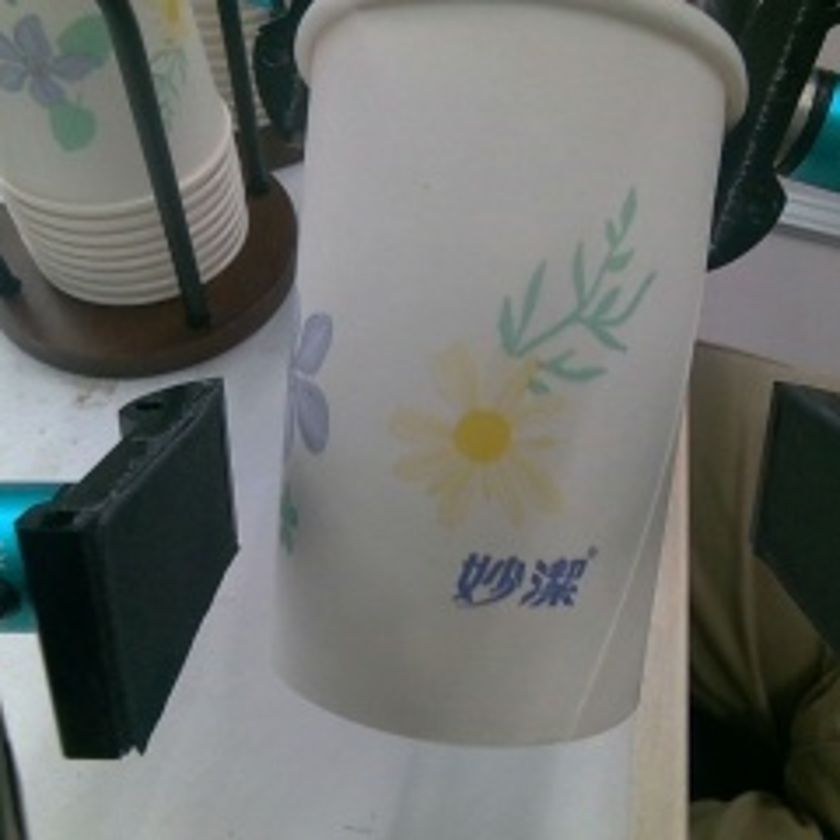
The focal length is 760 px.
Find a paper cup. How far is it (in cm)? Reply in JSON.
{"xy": [512, 183], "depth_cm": 8.2}
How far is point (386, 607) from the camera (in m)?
0.090
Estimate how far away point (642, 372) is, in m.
0.090
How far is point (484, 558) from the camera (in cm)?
8.8
